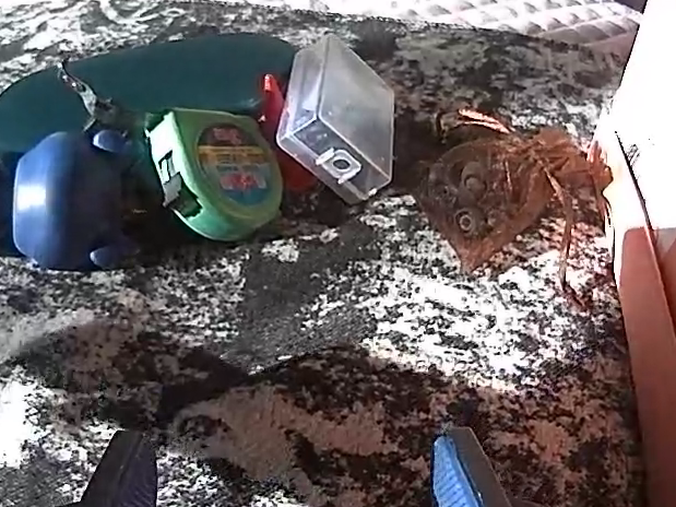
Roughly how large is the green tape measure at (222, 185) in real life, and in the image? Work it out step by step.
True span ≈ 5.7 cm
Endpoints: (199, 109), (239, 241)
Span in pixels = √((239 - 199)² + (241 - 109)²) = 138 px
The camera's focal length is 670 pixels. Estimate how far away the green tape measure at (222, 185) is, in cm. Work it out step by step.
Distance = focal length · true span / span in pixels = 670 · 5.7 / 138 = 27.7 cm
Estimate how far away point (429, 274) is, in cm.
26.1
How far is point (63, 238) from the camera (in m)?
0.25
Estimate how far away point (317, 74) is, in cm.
27.7
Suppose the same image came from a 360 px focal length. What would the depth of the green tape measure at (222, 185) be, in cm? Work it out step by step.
Distance = focal length · true span / span in pixels = 360 · 5.7 / 138 = 14.9 cm
